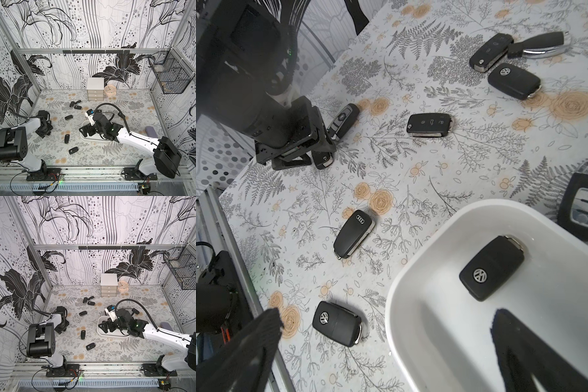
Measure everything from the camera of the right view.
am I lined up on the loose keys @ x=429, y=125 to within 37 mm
No
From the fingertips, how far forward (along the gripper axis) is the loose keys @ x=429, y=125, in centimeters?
Looks like 26.9 cm.
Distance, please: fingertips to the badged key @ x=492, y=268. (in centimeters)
roughly 16.3 cm
